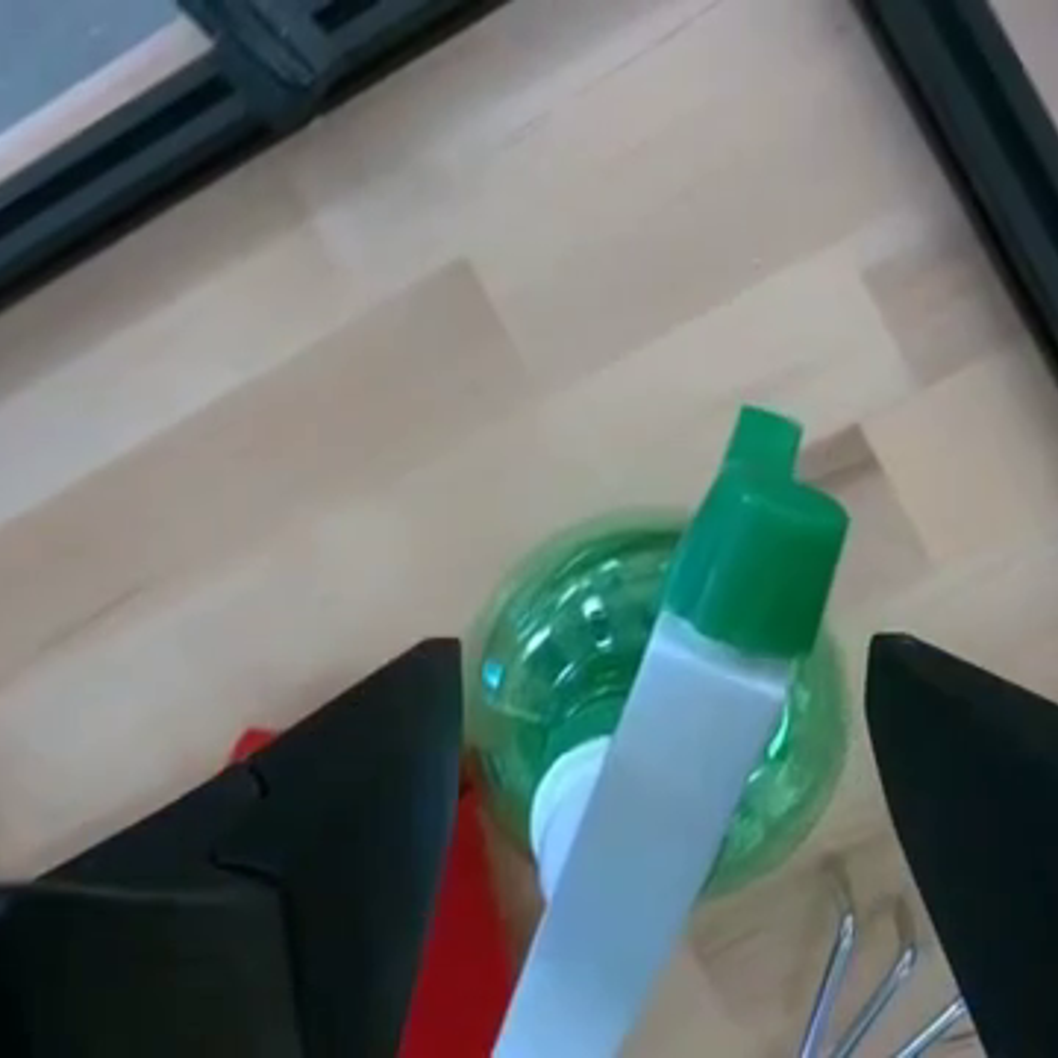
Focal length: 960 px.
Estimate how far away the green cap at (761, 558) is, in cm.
8.9
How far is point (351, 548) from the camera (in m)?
0.26
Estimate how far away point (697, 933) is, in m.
0.26
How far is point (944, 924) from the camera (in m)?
0.09
